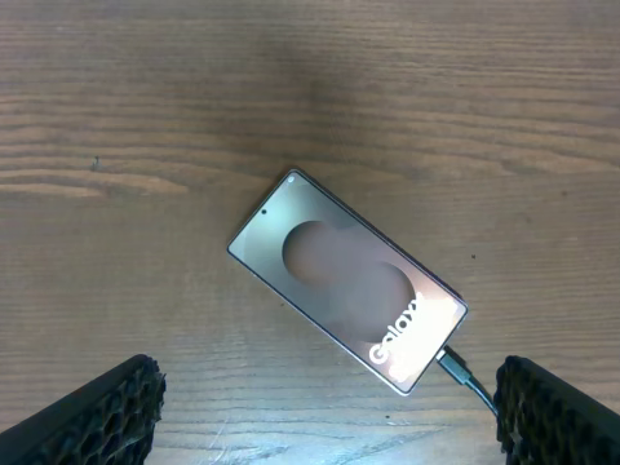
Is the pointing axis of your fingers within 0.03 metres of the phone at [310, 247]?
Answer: No
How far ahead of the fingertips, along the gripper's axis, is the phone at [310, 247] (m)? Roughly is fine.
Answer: Approximately 0.19 metres
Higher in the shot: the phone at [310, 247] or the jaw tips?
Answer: The phone at [310, 247]
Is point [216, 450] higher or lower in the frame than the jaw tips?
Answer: Lower
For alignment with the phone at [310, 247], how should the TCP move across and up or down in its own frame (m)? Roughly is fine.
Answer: Left: 0.02 metres / down: 0.07 metres
